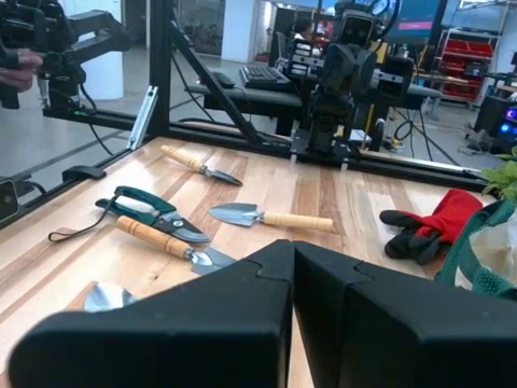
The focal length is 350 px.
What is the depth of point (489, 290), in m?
0.179
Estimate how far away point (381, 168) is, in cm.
74.0
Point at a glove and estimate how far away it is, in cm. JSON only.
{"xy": [424, 240], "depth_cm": 42.3}
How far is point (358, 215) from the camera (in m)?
0.553
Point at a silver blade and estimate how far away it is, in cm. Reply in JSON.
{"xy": [233, 213], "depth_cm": 49.7}
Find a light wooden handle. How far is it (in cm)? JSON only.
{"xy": [133, 226], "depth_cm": 40.2}
